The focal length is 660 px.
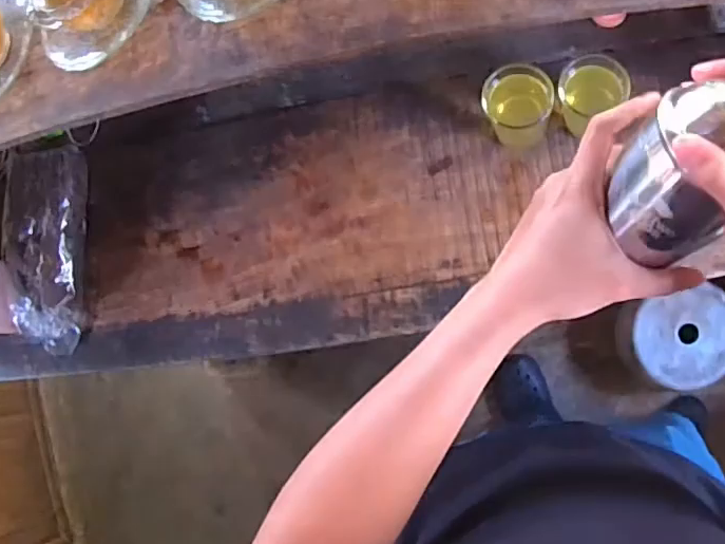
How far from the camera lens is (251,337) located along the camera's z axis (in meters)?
0.636

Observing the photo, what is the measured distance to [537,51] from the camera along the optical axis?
1.997ft

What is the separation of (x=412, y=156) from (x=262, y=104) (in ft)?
0.585

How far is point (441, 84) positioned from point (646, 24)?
0.715ft

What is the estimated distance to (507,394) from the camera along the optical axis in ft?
4.433

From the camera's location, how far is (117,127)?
0.718m

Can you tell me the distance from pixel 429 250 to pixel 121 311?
342mm

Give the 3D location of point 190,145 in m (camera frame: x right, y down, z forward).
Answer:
(-0.192, -0.125, 0.684)

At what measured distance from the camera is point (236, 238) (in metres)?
0.647

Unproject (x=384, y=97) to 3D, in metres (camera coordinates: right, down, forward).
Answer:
(0.018, -0.171, 0.639)

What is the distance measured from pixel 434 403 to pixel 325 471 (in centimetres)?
8.1

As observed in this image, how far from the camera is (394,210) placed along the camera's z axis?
24.18 inches

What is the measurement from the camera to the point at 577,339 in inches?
54.14

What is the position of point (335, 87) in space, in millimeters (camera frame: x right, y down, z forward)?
(-33, -185, 658)

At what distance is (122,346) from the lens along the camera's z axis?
0.657 metres

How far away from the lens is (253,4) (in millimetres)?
515
